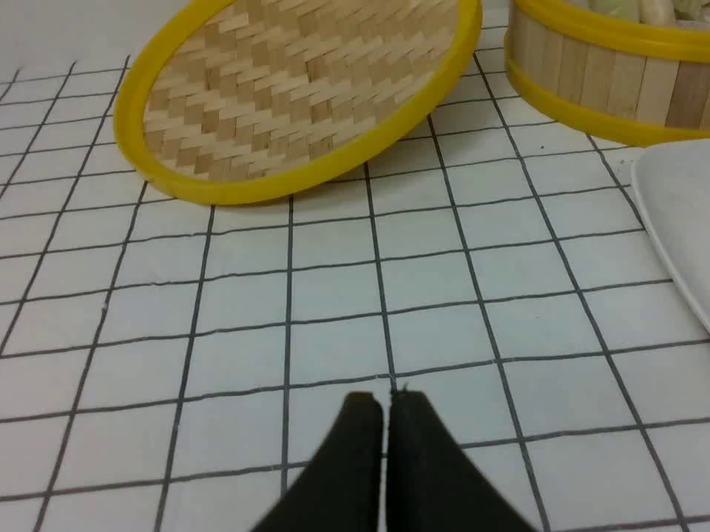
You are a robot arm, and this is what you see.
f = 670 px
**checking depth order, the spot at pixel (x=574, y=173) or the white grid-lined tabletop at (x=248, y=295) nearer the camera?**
the white grid-lined tabletop at (x=248, y=295)

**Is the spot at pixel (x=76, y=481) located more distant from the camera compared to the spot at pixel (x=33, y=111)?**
no

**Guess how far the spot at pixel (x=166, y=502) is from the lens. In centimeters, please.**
approximately 25.4 centimeters

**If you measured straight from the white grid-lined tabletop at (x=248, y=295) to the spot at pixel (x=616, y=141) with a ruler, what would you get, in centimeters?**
approximately 25.0 centimeters

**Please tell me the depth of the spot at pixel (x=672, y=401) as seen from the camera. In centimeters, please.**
approximately 27.3 centimeters

